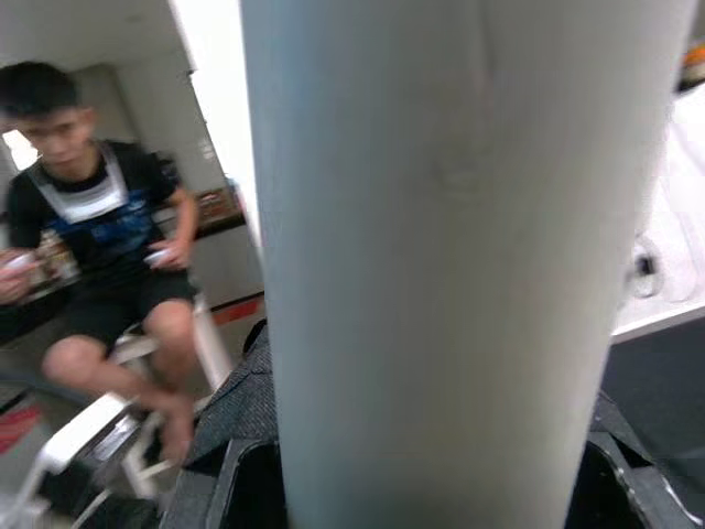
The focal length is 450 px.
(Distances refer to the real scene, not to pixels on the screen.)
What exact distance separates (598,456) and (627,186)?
0.133 feet

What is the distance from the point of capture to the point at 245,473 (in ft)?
0.198

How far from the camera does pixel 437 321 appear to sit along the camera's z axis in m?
0.048

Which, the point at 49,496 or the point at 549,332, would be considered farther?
the point at 49,496

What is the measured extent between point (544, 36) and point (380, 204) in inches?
0.82

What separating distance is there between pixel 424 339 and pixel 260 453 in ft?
0.099

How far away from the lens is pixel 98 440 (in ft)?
0.794

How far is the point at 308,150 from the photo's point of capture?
4.5 centimetres

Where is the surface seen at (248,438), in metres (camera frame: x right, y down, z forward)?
(-0.015, 0.025, 0.062)

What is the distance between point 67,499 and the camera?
233 mm

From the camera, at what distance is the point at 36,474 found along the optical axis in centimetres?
23.0

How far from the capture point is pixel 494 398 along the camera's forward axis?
0.051m

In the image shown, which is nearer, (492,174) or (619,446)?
(492,174)

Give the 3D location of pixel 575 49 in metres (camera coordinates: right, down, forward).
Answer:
(0.020, -0.019, 0.039)

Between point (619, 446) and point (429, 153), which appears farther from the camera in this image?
point (619, 446)

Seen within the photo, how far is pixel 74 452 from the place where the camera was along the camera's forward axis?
0.757 ft

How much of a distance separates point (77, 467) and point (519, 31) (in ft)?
0.922
